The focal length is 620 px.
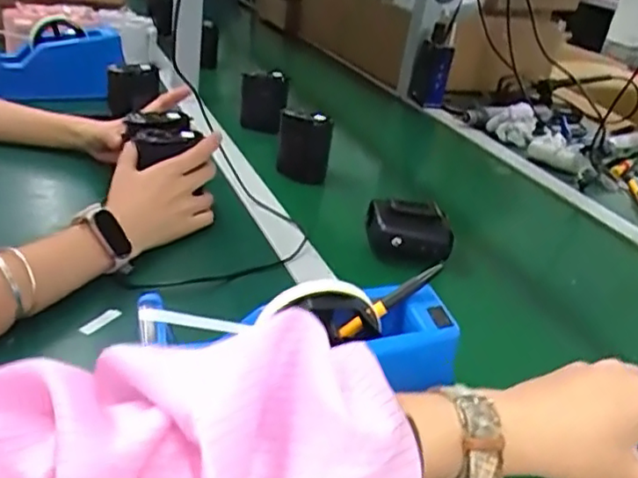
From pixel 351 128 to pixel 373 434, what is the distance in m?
1.216

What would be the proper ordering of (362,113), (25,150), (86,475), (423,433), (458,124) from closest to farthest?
(86,475) → (423,433) → (25,150) → (458,124) → (362,113)

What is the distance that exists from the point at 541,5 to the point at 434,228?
0.888 metres

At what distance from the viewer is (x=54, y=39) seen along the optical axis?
84.2cm

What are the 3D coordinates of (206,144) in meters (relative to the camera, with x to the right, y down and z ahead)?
(-0.115, -0.097, 0.637)

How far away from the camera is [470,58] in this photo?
1269 millimetres

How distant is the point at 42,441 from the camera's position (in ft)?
0.751

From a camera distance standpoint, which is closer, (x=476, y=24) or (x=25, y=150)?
(x=25, y=150)

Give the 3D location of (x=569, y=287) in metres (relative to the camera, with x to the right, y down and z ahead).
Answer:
(0.368, 0.072, 0.915)

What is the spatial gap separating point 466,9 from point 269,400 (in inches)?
45.31

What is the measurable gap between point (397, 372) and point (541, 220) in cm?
87.4

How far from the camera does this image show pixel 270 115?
100.3 centimetres

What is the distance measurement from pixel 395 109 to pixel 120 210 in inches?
33.35

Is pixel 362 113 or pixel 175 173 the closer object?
pixel 175 173

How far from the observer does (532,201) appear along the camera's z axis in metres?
1.172

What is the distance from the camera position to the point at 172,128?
2.175 feet

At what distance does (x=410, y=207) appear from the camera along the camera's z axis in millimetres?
650

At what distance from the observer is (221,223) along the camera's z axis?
2.173 feet

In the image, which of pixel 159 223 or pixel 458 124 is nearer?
pixel 159 223

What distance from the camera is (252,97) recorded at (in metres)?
1.010

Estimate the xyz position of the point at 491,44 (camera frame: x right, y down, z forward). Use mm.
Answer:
(365, -411, 1316)

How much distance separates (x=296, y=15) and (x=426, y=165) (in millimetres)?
848

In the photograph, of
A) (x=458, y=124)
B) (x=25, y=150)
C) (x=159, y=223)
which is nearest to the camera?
(x=159, y=223)
